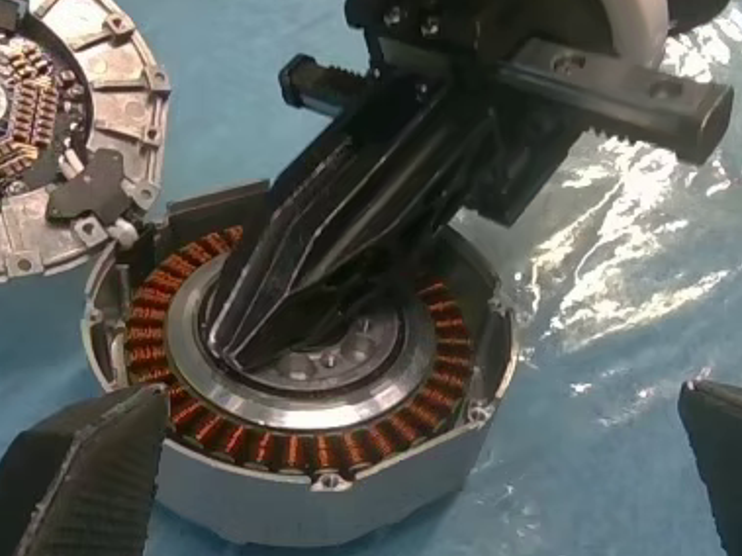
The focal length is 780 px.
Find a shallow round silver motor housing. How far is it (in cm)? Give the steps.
Pixel: (318, 451)
Edges: (82, 326), (493, 419)
Size in the image = √((493 - 82)² + (419 - 326)²) = 421 px
True size ≈ 8.4 cm
Distance = focal length · true size / size in the image = 780 · 8.4 / 421 = 15.6 cm
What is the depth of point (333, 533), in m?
0.148
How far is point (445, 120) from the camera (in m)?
0.158
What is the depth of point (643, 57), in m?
0.164
